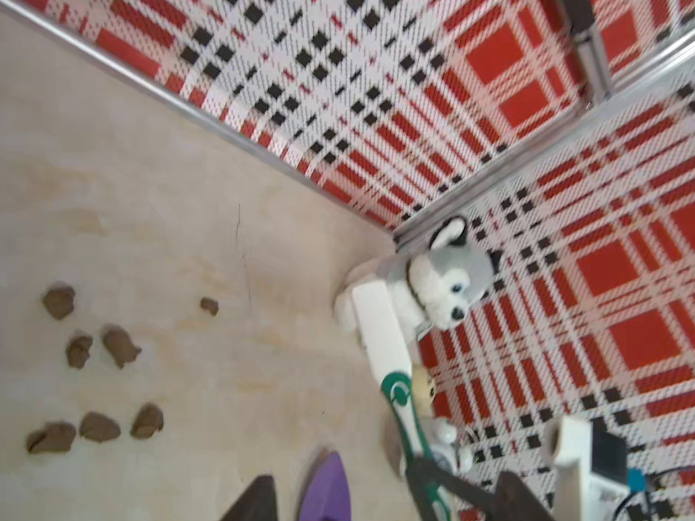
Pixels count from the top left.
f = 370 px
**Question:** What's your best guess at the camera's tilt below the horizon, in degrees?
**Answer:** 33°

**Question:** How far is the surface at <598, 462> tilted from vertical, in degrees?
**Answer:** 42°

